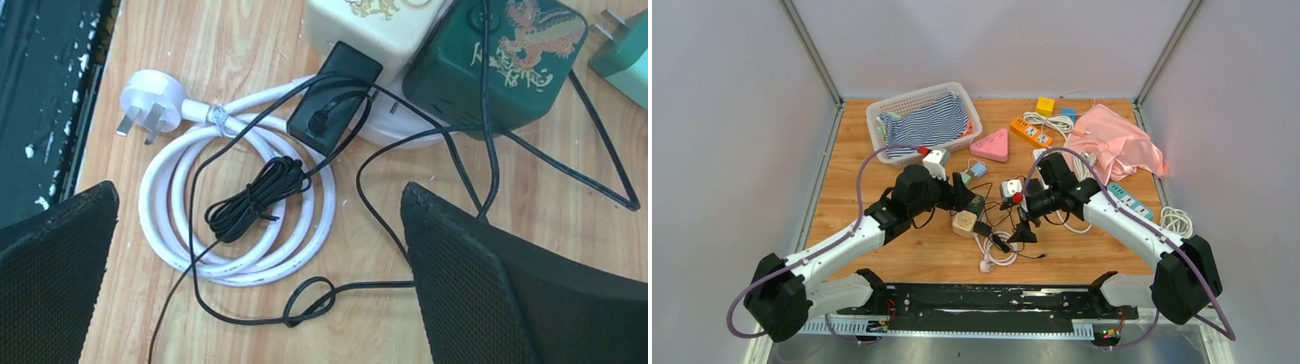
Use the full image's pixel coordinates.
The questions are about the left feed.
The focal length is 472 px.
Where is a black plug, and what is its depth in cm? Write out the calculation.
Position in the image: (333, 96)
Edges: (304, 143), (360, 53)
Span in the image = √((360 − 304)² + (143 − 53)²) = 106 px
Real span ≈ 5.0 cm
Depth = focal length × real span / span in the image = 472 × 5.0 / 106 = 22.3 cm
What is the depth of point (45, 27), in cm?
30.0
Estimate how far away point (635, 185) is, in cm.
27.8
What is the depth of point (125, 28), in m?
0.300
